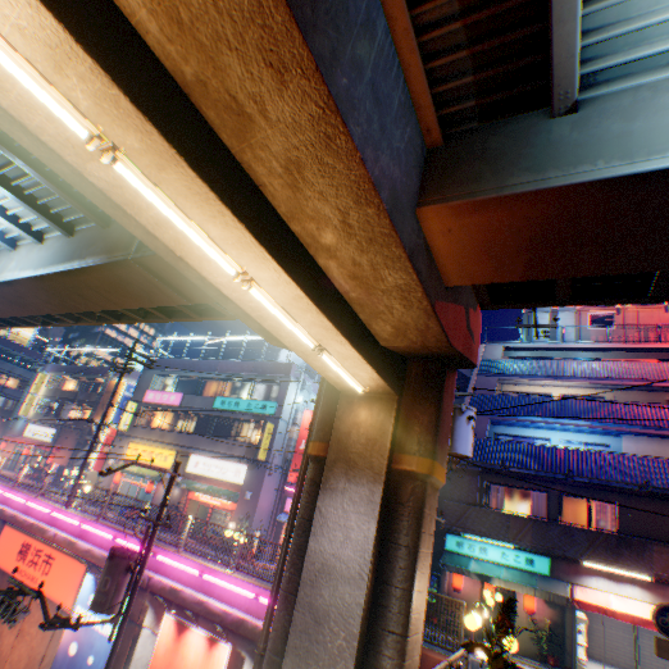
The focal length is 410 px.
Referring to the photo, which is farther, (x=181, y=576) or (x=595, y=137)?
(x=181, y=576)

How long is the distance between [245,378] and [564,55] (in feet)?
91.1

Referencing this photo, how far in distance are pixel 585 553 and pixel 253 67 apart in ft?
66.8

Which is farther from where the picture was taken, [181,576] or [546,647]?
[546,647]

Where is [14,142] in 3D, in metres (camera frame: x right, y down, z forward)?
(-7.16, -4.27, 8.87)

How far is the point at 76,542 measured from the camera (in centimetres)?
1535

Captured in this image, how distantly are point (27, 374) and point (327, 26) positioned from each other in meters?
70.2

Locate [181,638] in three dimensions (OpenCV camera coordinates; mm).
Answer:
(-4464, 8848, 11325)

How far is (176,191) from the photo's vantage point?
467cm

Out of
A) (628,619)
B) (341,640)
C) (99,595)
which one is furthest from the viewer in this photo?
(628,619)

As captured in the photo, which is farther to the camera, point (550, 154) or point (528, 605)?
point (528, 605)

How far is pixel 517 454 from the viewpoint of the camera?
66.1ft

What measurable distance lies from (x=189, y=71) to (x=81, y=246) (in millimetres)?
9022

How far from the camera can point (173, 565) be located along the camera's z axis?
1366 cm

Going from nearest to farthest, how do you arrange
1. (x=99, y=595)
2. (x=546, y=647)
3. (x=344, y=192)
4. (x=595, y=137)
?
1. (x=344, y=192)
2. (x=595, y=137)
3. (x=99, y=595)
4. (x=546, y=647)

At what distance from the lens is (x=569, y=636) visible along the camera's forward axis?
16928 millimetres

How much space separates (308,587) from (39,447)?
47091mm

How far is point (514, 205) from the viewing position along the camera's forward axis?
5.87 m

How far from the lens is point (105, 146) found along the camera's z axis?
4210mm

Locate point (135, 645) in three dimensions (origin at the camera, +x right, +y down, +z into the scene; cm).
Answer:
(-647, 1008, 1253)

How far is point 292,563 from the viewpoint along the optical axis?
30.8 ft

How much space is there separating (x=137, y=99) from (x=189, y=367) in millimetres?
32163

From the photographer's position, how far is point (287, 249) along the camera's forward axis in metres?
5.84
